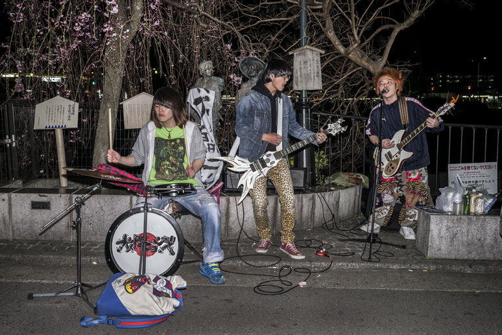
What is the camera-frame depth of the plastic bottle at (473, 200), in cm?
523.4
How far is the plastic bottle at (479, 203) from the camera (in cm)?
521.5
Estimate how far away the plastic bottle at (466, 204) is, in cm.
528.1
